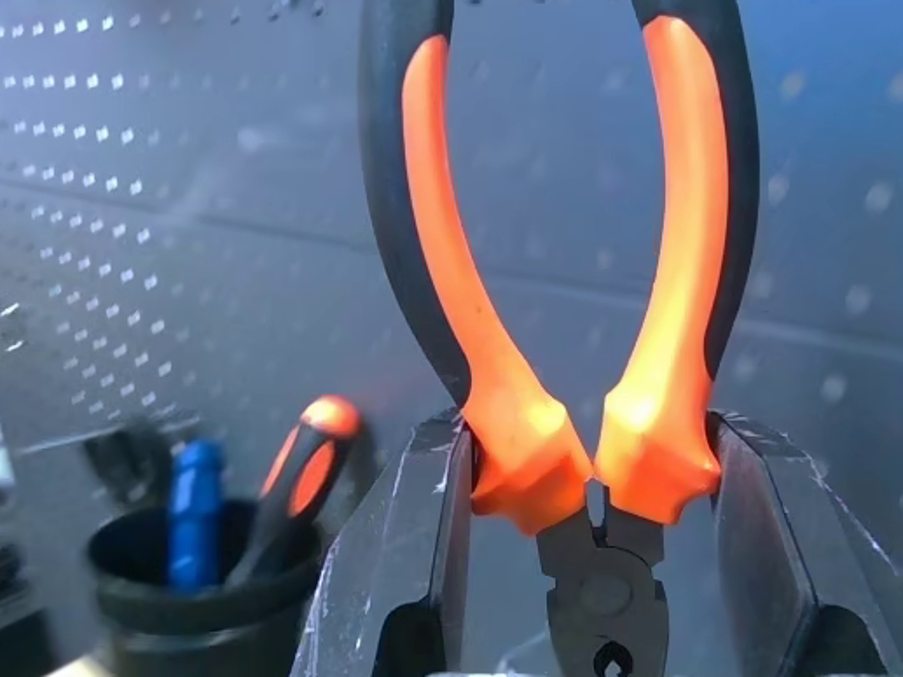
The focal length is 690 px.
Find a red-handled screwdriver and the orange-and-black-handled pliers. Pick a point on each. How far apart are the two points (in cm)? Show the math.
Red-handled screwdriver: pixel (306, 468), depth ≈ 27.6 cm
Orange-and-black-handled pliers: pixel (655, 463), depth ≈ 12.5 cm
Offset in the image plane ≈ 11.4 cm
Depth offset = 27.6 − 12.5 = 15.1 cm
Total distance = √(offset in the image plane² + depth offset²) = √(11.4² + 15.1²) = 18.9 cm
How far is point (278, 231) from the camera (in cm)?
29.1
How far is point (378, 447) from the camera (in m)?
0.295
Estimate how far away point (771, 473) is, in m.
0.110
